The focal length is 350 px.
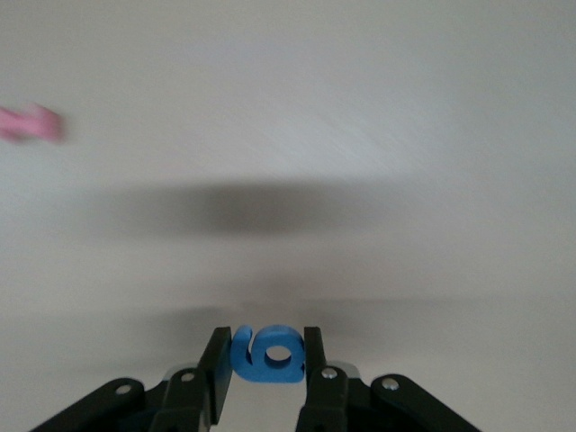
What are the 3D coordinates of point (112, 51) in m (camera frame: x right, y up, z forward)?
(-0.090, 0.084, 0.175)

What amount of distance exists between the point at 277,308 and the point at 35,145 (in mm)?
156

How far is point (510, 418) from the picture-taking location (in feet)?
0.660

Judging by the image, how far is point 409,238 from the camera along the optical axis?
0.188 m

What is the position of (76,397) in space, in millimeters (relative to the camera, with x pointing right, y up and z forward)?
(-125, -105, 201)

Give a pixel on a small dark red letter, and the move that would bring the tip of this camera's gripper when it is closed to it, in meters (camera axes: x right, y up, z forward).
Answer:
[29,123], offset (-0.124, 0.108, 0.015)

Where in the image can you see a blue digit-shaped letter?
[269, 353]

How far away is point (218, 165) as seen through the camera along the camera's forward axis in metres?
0.183

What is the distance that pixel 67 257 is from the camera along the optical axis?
0.190 meters

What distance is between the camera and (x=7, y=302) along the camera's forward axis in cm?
19.4

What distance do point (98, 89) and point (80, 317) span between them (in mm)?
125

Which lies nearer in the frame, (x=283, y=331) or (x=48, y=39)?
(x=283, y=331)

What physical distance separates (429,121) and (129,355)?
0.210 m

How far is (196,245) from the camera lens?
189mm

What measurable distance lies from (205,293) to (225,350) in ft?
0.183

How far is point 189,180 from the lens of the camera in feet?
0.604

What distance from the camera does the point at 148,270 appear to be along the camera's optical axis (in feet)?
0.626
